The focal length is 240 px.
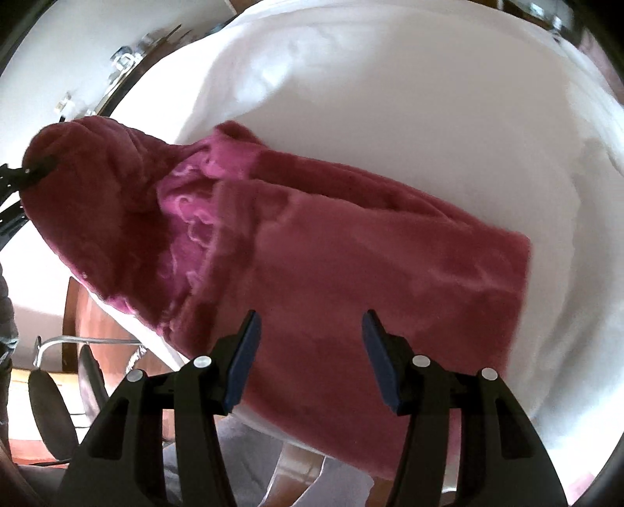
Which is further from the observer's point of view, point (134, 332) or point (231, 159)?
point (134, 332)

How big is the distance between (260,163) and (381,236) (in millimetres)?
130

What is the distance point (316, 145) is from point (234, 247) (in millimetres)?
134

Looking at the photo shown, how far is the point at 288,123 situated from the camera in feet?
0.831

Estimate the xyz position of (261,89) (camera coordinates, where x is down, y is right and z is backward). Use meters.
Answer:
(-0.246, -0.067, -0.285)

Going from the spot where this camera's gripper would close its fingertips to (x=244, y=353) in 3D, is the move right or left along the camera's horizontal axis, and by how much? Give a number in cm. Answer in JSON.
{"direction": "left", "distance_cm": 2.7}

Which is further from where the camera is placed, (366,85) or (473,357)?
(366,85)

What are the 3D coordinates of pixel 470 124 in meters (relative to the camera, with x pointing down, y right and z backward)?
(-0.142, 0.172, -0.185)

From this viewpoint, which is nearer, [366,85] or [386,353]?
[386,353]

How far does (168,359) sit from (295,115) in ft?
1.219

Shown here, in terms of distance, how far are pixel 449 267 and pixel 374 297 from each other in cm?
6.1

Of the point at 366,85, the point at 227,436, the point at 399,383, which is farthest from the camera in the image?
the point at 227,436

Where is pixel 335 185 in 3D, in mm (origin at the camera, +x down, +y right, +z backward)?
(-62, 23, -198)

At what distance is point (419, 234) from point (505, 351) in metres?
0.119

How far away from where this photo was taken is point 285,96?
0.266 metres

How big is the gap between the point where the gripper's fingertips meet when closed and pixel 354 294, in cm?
6.0

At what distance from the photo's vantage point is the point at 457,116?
0.626 ft

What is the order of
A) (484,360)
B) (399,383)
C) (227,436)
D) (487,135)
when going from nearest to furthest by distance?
(399,383) < (484,360) < (487,135) < (227,436)

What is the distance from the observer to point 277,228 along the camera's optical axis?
0.197m

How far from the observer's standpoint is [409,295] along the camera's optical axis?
0.166 metres

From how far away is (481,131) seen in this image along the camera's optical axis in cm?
18.0

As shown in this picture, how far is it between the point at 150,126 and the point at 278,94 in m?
0.361

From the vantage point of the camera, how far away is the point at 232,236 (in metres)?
0.209

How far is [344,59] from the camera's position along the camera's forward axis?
9.80 inches

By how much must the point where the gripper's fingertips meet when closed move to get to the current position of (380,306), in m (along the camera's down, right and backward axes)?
(-0.001, 0.052, -0.041)

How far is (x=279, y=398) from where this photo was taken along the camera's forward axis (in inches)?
6.64

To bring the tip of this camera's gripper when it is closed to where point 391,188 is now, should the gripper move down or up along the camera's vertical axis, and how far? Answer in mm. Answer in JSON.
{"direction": "up", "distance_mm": 93}
